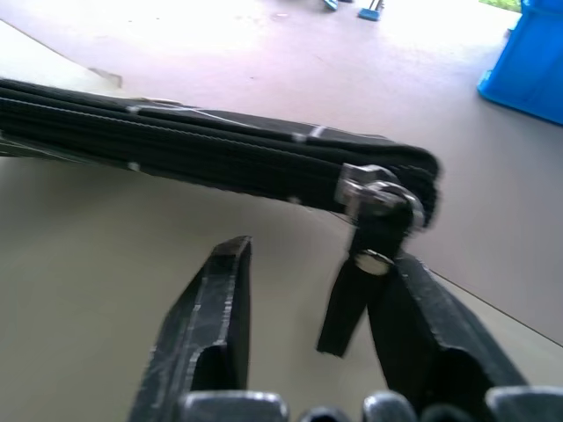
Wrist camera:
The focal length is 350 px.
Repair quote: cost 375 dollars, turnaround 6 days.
Input: How far away does point 500,105 sit from the point where this was shot? Use a full sentence.
Output: The estimated depth of point 500,105 from the camera is 266mm.
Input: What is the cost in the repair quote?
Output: 375 dollars
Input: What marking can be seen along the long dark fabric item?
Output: It has thin pale lines and small light marks along it.
Input: Length of the straight line joining point 377,213 and the black zipper pull strap at 366,263? Use a full sentence.
Output: The direct distance between point 377,213 and the black zipper pull strap at 366,263 works out to 12mm.
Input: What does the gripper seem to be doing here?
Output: It seems to be gripping or reaching for a small black pull tab, perhaps to work a zipper.
Input: Camera distance of the black zipper pull strap at 366,263? Use a full sentence.
Output: The z-distance from the camera to the black zipper pull strap at 366,263 is 79mm.
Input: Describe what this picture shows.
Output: A dark two-fingered gripper is at a small black tab with a silver stud, attached by a metal ring to a long black fabric item on a pale surface, with part of a blue bin in the upper right corner.
